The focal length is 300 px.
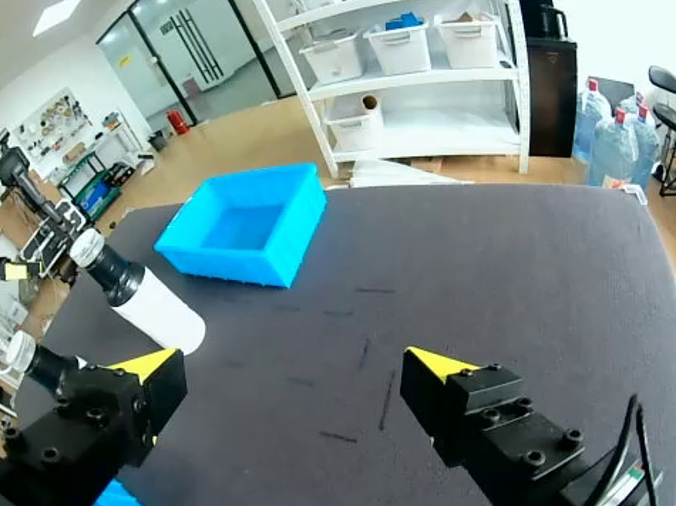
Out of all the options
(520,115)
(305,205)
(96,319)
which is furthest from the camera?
(520,115)

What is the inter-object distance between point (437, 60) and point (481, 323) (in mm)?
1391

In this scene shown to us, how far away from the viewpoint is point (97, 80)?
118.36 inches

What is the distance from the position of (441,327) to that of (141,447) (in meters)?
0.274

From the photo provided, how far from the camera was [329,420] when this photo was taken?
9.90 inches

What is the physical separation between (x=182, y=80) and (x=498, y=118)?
4082 mm

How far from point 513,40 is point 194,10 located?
364.8 centimetres

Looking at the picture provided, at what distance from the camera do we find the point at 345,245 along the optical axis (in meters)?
0.390

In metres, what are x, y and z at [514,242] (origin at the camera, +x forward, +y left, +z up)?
(0.315, -0.211, 0.012)

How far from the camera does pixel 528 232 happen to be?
12.44 inches

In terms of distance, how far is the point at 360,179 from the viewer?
1546mm

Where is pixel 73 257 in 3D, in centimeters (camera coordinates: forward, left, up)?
(21.3, 26.0, -0.6)

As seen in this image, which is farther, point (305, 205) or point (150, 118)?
point (150, 118)

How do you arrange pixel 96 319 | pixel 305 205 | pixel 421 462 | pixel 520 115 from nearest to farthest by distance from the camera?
pixel 421 462 → pixel 305 205 → pixel 96 319 → pixel 520 115

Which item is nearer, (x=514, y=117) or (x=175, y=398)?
(x=175, y=398)

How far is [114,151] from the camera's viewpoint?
11.566 feet

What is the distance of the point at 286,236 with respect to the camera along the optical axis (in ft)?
1.166

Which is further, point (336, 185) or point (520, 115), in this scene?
point (336, 185)

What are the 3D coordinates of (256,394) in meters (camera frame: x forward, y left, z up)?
(0.287, 0.083, -0.152)

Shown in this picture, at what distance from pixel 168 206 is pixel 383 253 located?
0.560 metres

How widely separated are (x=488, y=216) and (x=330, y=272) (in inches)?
8.47

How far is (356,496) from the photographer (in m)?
0.196

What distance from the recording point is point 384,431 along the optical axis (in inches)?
9.13
